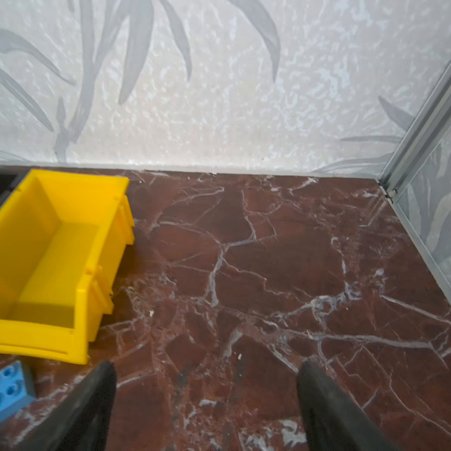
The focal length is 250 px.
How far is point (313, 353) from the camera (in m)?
0.26
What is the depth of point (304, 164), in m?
0.47
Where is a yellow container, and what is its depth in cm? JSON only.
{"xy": [30, 279], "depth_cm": 30.1}
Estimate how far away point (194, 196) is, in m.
0.40
